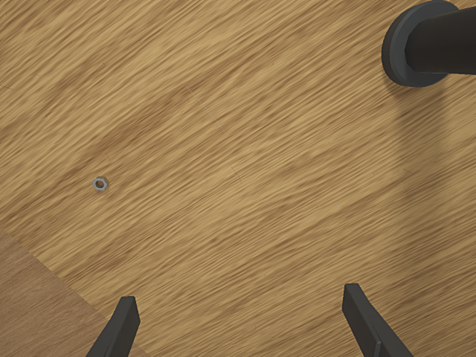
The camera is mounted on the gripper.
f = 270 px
Q: Where does pixel (436,117) sit relative to the end effector, in its frame, along all three axes (cm)?
A: 26.8 to the right, 6.2 up, 24.4 forward
Q: How much space is there between your fingertips and pixel (300,220) (cm)?
A: 26.9
Q: To grab the nut located at (100,187), do I steer left or right?
A: left
Q: What's the approach-axis offset to the nut located at (100,187) from the fingertips (cm)?
A: 21.9
